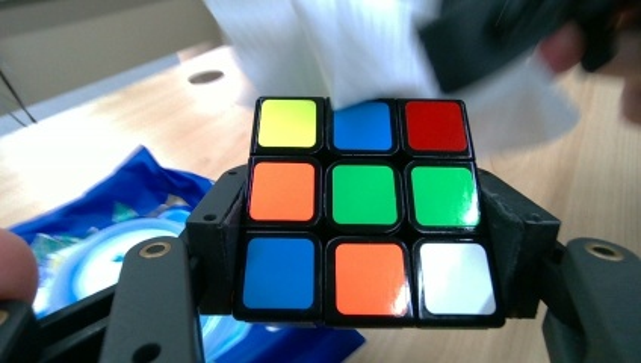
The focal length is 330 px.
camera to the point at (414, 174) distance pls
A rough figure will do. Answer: 87 mm
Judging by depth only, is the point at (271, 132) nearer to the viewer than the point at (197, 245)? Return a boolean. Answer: false
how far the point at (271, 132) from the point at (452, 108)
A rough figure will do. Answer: 51 mm
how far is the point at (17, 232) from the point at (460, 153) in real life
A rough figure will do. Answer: 262 mm
